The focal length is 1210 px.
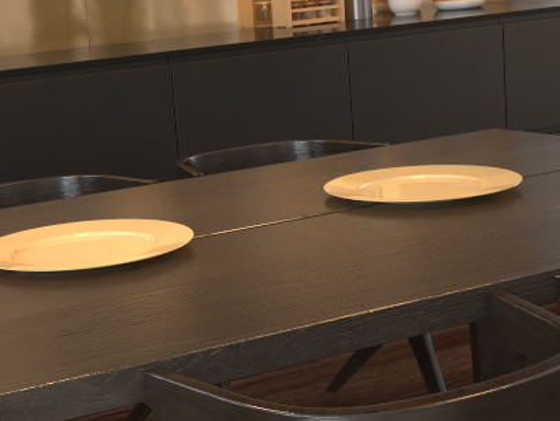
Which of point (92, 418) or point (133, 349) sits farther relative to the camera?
point (92, 418)

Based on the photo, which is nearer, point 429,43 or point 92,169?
point 92,169

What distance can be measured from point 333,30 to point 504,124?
75 cm

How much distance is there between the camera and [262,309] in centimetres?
155

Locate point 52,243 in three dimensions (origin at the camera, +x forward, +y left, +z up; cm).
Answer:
(202, 38, -6)

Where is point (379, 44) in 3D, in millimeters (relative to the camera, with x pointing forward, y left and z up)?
(3967, -320, 537)

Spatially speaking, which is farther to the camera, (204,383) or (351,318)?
(351,318)

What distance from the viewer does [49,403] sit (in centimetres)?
131

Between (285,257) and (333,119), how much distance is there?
2129mm

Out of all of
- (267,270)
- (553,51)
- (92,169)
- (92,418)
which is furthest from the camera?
(553,51)

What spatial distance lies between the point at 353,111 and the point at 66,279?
2.28 m

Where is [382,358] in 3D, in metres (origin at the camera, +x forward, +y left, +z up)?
(3.46, -0.28, -0.42)

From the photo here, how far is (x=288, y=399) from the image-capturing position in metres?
3.18

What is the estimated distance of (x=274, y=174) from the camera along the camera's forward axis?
2548 mm

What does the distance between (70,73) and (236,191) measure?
124cm

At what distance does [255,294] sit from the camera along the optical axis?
1.63 meters

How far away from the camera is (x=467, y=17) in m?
4.12

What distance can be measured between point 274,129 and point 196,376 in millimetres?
2446

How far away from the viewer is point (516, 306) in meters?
1.54

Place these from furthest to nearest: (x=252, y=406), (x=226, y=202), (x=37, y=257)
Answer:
(x=226, y=202), (x=37, y=257), (x=252, y=406)

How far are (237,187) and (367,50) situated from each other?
1.62m

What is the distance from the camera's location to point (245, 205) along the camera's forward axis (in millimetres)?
2243

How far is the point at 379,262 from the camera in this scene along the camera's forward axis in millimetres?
1754
